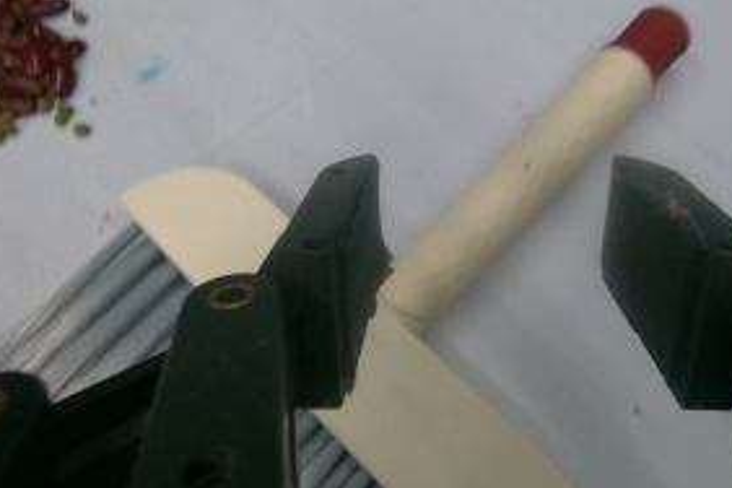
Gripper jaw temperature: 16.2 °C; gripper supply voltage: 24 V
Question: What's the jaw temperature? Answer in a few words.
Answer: 16.2 °C

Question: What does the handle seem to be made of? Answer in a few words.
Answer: Wood or plastic

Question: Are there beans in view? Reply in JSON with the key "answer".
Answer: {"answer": "yes"}

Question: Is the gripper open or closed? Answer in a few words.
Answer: It is open

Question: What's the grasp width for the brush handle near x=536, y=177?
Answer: roughly 0.021 m

